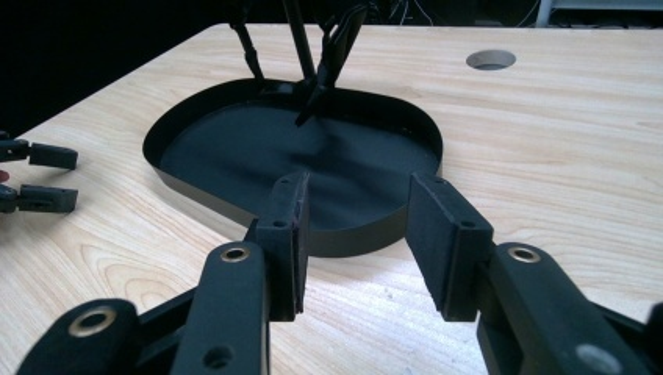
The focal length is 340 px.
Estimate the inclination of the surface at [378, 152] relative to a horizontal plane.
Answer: Roughly 0 deg
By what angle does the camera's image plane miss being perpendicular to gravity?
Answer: Roughly 47 deg
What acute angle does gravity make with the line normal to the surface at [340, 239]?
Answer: Roughly 88 deg
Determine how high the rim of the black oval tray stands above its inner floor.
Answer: Roughly 0.027 m
